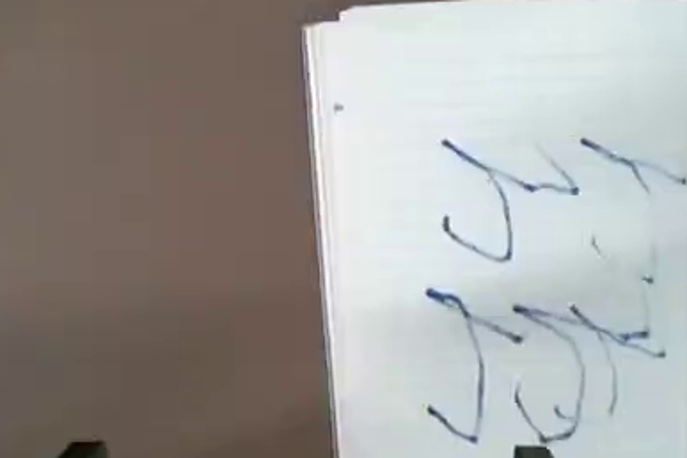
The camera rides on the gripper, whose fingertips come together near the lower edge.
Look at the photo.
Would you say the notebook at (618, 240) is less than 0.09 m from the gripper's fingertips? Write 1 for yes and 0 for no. 0
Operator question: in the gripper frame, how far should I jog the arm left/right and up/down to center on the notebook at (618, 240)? 0.113 m right, 0.032 m up
